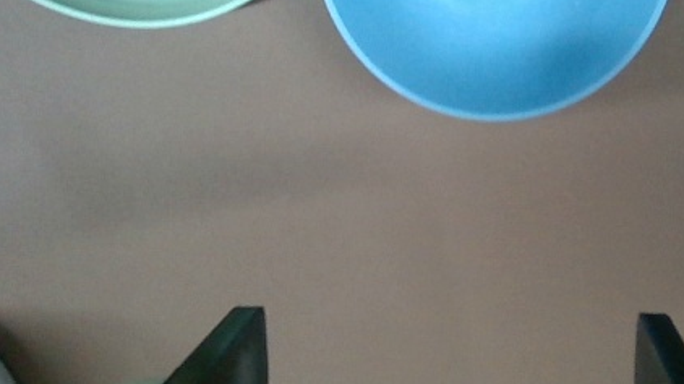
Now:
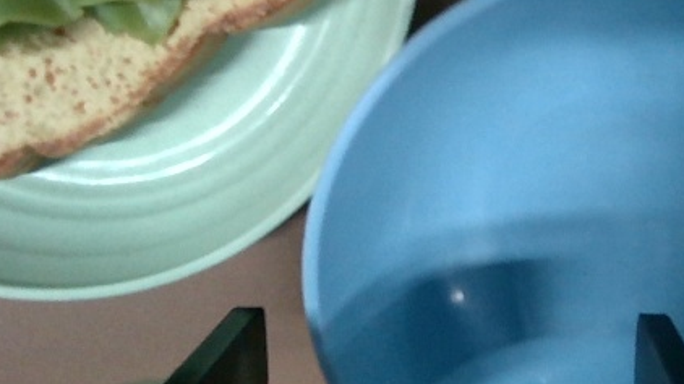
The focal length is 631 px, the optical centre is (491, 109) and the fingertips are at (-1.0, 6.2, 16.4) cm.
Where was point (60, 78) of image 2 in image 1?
out of view
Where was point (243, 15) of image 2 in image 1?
out of view
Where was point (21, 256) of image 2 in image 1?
[151, 8]
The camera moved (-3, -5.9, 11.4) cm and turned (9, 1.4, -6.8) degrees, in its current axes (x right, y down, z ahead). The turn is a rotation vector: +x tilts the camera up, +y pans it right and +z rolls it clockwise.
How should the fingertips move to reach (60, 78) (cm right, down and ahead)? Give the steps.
In image 1: out of view, so can't triangulate
Estimated depth ≈ 15.1 cm
Right of the camera = (x − centre x) × depth / focal length = (60 − 491) × 15.1 / 631 = -10.3 cm
Down from the camera = (y − centre y) × depth / focal length = (78 − 109) × 15.1 / 631 = -0.7 cm
Offset = (right, down, depth) − fingertips = (-10.3, -0.7, 15.1) − (-1.0, 6.2, 16.4) = (-9.3, -6.9, -1.3) cm
Would closing now pinch that exact spot? no
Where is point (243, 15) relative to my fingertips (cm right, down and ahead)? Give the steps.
In image 1: out of view, so can't triangulate
Estimated depth ≈ 14.6 cm
Right of the camera = (x − centre x) × depth / focal length = (243 − 491) × 14.6 / 631 = -5.7 cm
Down from the camera = (y − centre y) × depth / focal length = (15 − 109) × 14.6 / 631 = -2.2 cm
Offset = (right, down, depth) − fingertips = (-5.7, -2.2, 14.6) − (-1.0, 6.2, 16.4) = (-4.7, -8.4, -1.8) cm
Would closing now pinch that exact spot? no
